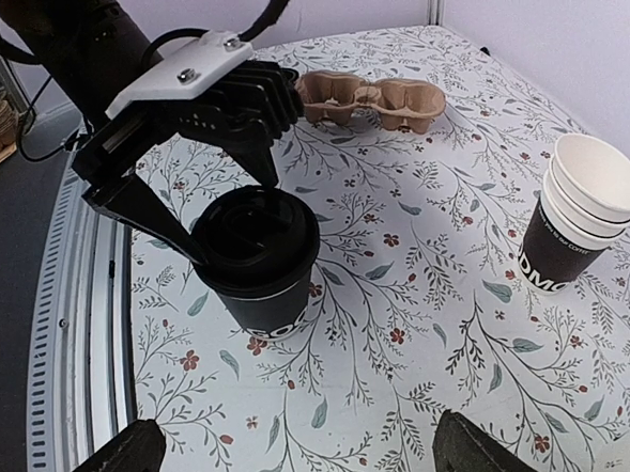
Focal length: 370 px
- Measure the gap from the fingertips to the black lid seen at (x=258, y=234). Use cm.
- 15.8 cm
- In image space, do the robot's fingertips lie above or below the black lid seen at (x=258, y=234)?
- below
